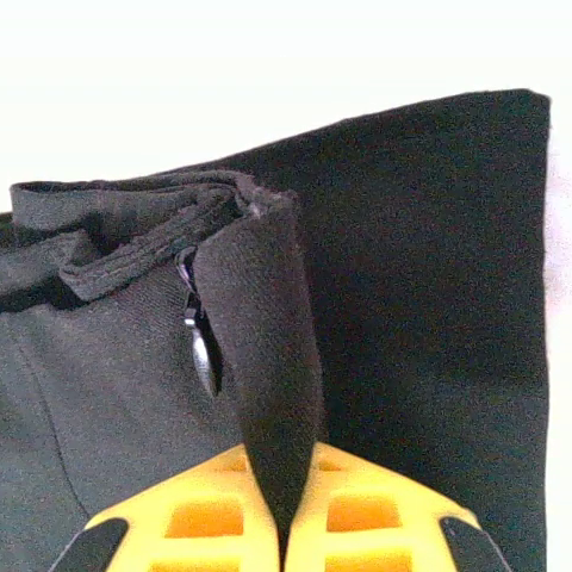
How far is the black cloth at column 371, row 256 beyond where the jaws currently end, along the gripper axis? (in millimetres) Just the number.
54
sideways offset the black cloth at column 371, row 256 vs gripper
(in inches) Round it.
1 right
